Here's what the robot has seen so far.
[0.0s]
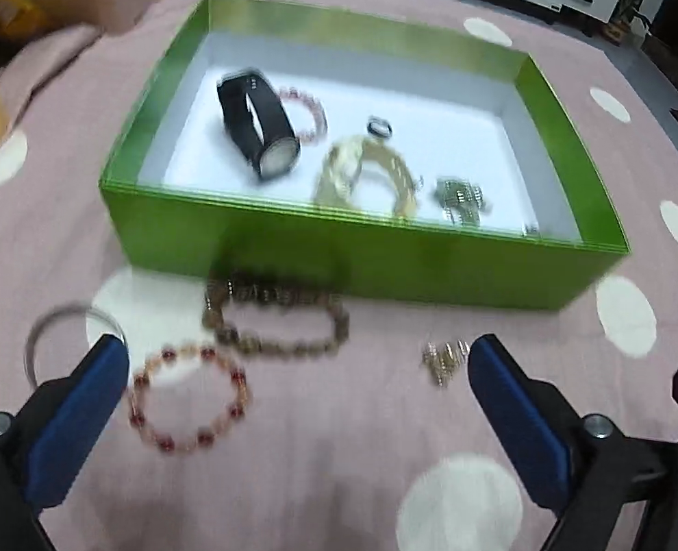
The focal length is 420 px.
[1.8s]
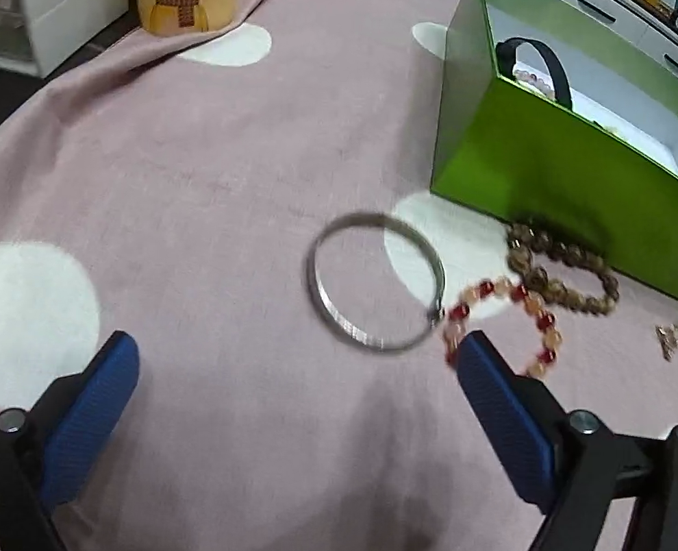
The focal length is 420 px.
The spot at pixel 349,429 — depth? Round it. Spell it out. Fourteen centimetres
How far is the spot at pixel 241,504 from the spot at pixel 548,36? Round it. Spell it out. Thirty-eight centimetres
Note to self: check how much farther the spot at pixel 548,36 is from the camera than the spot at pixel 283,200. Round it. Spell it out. Ten centimetres
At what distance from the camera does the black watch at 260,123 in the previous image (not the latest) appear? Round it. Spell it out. Twenty-three centimetres
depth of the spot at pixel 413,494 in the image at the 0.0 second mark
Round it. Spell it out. Nineteen centimetres
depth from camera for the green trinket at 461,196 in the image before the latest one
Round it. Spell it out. Twenty-eight centimetres
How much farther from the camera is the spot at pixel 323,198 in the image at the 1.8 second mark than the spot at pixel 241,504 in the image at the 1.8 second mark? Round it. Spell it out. Seven centimetres
